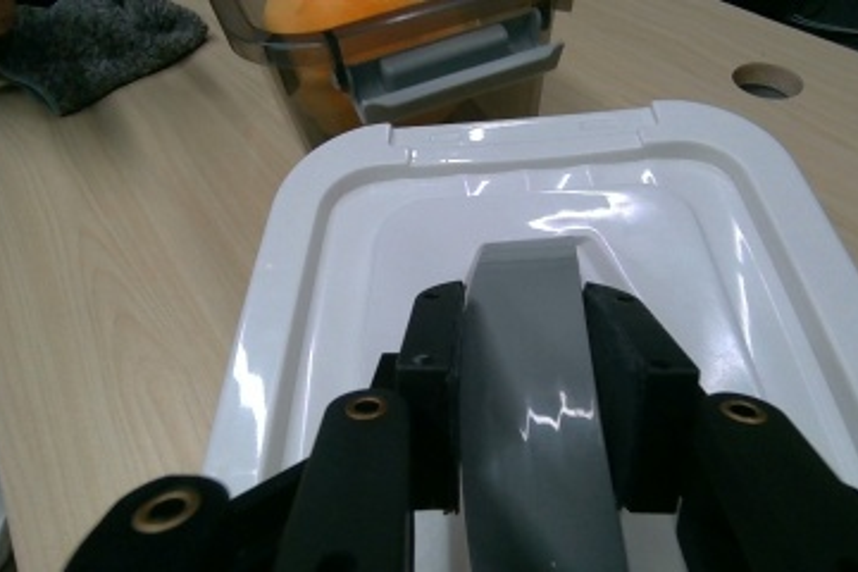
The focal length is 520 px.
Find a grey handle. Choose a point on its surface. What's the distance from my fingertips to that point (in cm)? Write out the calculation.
Where the fingertips would meet: pixel (512, 316), depth: about 11.2 cm
Grey handle: pixel (427, 77), depth: about 21.9 cm
Ahead = object depth - fingertip depth = 21.9 - 11.2 = 10.7 cm
Right of the fingertips: about -2.7 cm
Down from the fingertips: about -9.5 cm
Distance = sqrt(ahead^2 + right^2 + down^2) = sqrt(10.7^2 + (-2.7)^2 + (-9.5)^2) = 14.6 cm
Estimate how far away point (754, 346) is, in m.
0.124
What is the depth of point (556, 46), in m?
0.219
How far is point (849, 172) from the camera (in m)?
0.320
